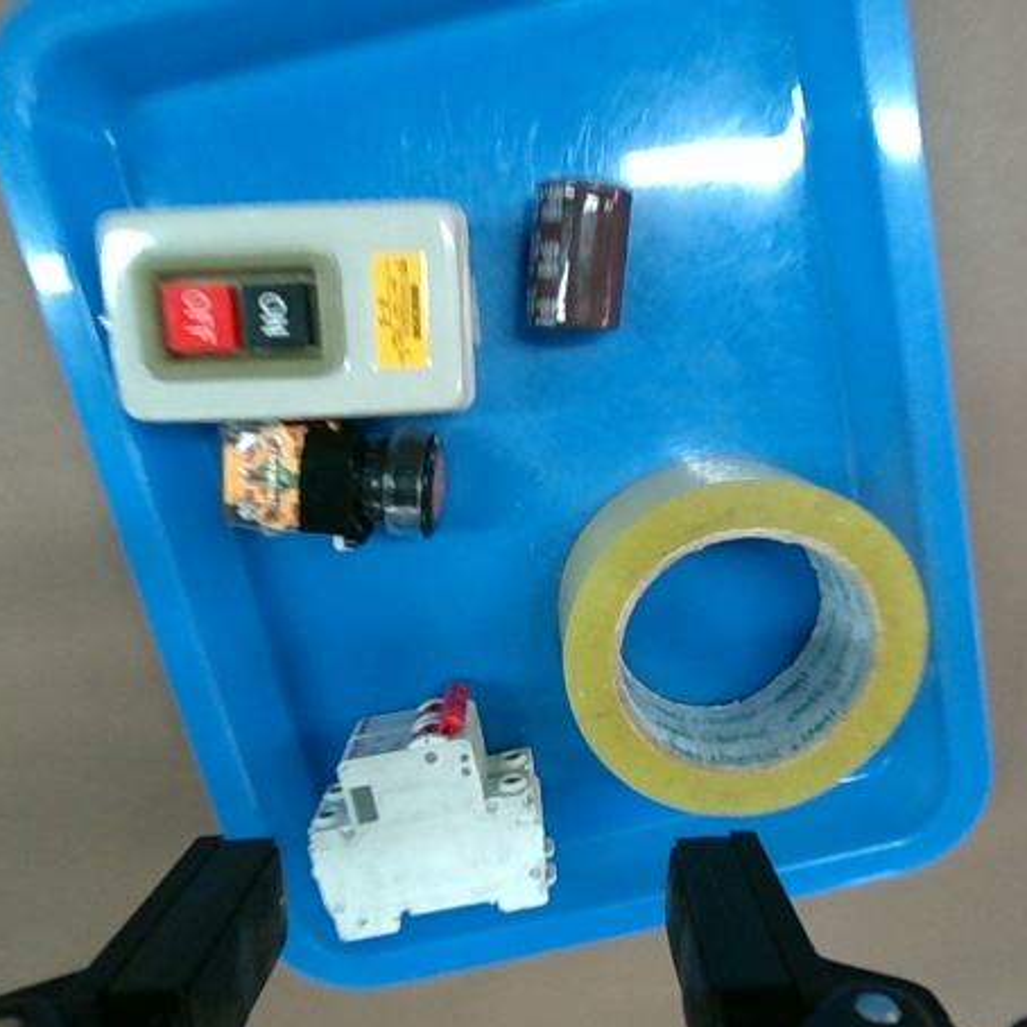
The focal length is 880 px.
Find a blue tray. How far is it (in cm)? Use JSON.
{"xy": [779, 340], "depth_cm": 29.3}
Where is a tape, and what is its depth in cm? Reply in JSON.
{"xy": [763, 752], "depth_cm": 28.9}
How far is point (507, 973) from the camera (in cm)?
35.0
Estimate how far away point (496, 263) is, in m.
0.28
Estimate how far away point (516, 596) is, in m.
0.31
